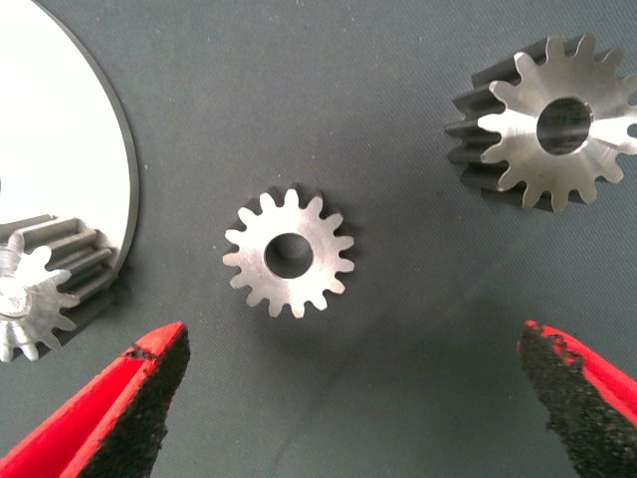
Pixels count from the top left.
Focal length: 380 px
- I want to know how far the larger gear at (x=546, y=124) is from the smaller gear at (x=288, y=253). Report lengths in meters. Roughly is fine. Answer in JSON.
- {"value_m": 0.09}
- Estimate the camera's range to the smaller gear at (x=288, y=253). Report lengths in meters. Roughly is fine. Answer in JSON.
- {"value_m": 0.14}
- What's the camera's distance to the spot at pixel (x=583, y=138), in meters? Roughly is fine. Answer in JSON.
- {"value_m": 0.11}
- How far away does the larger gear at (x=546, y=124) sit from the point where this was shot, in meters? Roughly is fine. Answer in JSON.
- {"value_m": 0.11}
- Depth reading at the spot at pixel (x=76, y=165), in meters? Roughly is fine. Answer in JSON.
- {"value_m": 0.12}
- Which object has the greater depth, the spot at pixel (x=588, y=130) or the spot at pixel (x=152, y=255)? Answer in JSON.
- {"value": "spot at pixel (x=152, y=255)"}
